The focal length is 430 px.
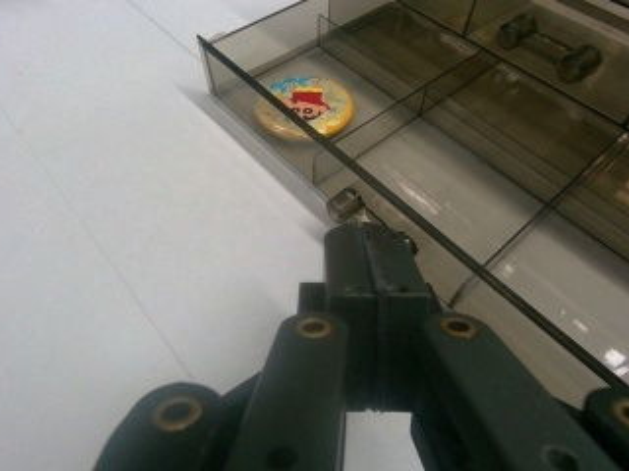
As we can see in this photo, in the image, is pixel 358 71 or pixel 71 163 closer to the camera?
pixel 71 163

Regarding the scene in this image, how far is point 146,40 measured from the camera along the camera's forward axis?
0.235 m

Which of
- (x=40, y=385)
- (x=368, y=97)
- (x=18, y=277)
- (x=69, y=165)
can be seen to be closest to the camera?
(x=40, y=385)

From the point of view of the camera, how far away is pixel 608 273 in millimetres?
158

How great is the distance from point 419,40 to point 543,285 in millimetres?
142

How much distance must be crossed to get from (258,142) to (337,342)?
0.473 feet

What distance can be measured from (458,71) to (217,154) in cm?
11.7

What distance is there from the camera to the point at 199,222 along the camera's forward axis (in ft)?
0.550

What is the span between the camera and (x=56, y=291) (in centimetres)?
15.0

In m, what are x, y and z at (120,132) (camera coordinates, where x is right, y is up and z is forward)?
(-0.088, 0.047, 0.194)

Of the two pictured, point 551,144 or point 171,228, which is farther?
point 551,144

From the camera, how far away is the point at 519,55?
159mm

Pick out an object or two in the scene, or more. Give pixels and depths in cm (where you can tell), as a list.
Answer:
- small metal handle (344, 205): 15.0 cm
- round yellow badge (303, 106)

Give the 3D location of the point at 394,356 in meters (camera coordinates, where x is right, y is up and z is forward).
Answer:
(0.014, -0.021, 0.073)

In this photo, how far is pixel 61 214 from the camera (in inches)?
6.62

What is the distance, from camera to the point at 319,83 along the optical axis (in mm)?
205

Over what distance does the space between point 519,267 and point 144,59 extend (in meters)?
0.207

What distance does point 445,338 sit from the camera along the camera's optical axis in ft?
0.215
